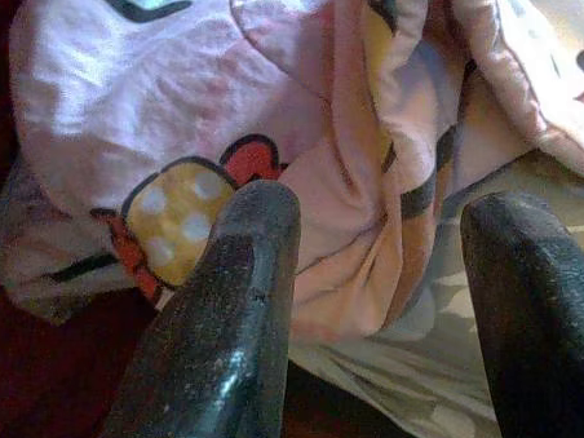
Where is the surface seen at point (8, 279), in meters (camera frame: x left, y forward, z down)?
(0.207, 0.410, 0.043)

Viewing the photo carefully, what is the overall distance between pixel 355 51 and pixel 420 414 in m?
0.268

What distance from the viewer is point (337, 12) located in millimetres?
227

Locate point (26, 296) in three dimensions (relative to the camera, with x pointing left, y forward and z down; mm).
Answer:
(199, 420, 57)

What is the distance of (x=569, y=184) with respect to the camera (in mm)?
245

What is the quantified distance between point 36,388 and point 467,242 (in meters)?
0.482

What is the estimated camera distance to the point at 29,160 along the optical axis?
1.000ft

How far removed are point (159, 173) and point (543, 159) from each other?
0.194 metres

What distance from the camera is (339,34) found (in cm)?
22.2

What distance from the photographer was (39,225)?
1.251 feet

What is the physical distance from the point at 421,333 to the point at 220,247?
0.224m

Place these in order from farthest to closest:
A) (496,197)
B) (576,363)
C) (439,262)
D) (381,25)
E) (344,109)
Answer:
(439,262) → (344,109) → (381,25) → (496,197) → (576,363)

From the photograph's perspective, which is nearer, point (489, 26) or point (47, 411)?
point (489, 26)

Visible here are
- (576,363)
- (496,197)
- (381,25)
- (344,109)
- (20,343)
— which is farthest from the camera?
(20,343)

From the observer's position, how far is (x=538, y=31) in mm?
240

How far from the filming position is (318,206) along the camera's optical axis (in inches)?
9.13

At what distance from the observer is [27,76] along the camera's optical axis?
294 mm

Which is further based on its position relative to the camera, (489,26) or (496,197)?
(489,26)

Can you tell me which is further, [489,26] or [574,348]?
[489,26]

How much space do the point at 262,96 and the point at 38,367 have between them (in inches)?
13.72

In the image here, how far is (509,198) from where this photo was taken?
9.5cm

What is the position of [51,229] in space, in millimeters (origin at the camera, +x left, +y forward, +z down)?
(165, 380, 6)

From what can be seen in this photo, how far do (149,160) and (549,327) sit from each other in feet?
0.801
